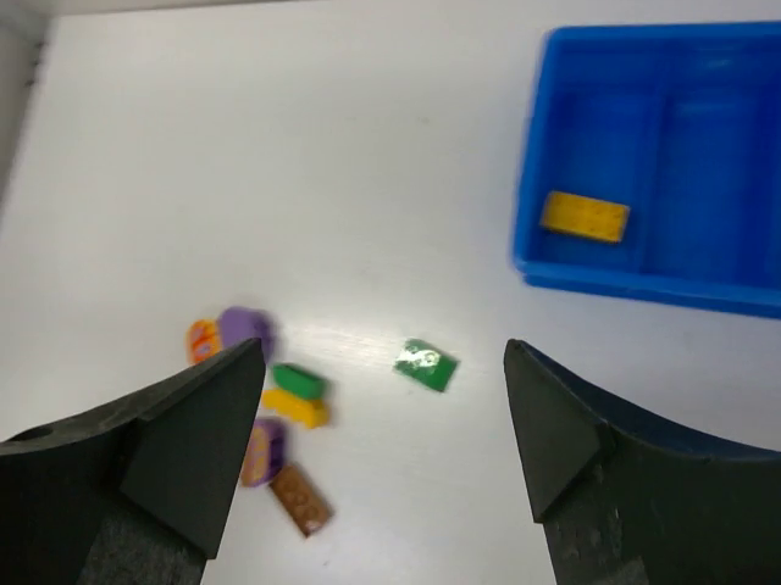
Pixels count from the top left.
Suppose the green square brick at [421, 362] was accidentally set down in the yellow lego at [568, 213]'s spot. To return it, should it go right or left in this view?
Left
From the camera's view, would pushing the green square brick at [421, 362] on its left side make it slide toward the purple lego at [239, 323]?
No
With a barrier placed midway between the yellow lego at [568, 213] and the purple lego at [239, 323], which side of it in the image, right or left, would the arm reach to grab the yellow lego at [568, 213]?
Right
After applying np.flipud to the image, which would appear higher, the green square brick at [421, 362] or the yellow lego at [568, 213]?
The green square brick
